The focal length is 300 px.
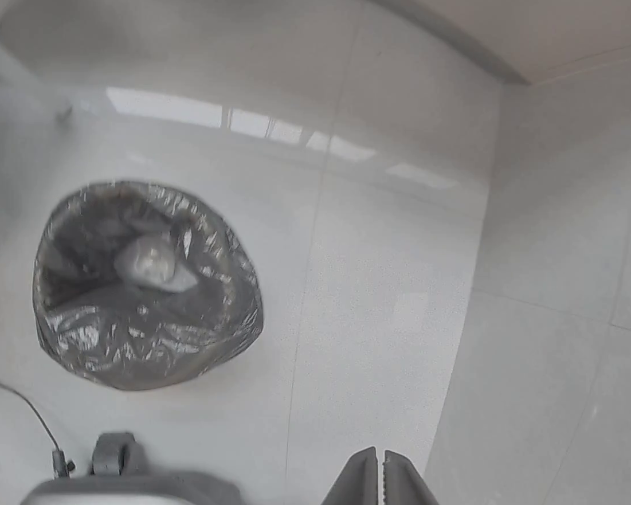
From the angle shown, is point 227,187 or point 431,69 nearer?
point 227,187

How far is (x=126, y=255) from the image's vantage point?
17.14 inches

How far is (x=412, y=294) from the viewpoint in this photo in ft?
2.269

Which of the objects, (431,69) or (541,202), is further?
(431,69)

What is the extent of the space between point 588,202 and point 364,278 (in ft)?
1.710

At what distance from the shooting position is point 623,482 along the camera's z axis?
24.4 cm

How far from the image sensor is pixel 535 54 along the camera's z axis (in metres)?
0.523

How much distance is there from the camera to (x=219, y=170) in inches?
21.87

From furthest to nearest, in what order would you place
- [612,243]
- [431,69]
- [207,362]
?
1. [431,69]
2. [612,243]
3. [207,362]

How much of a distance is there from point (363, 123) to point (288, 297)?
0.404m

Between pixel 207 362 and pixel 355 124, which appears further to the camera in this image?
pixel 355 124

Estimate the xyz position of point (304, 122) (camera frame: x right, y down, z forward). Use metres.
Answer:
(-0.028, -0.261, 0.594)

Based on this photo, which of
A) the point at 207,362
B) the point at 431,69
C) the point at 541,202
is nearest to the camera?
the point at 207,362

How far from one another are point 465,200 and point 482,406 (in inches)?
21.62

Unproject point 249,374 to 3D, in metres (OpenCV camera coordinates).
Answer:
(-0.144, 0.247, 0.589)

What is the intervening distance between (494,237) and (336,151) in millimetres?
467

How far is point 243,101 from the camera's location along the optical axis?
0.559 m

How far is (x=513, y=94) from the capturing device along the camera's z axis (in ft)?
2.294

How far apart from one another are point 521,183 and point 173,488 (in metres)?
0.983

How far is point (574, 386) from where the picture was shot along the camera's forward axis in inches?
16.16

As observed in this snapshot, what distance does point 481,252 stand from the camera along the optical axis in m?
0.738

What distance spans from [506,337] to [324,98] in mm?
689

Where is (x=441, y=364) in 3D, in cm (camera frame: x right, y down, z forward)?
(34.5, 30.8, 73.4)
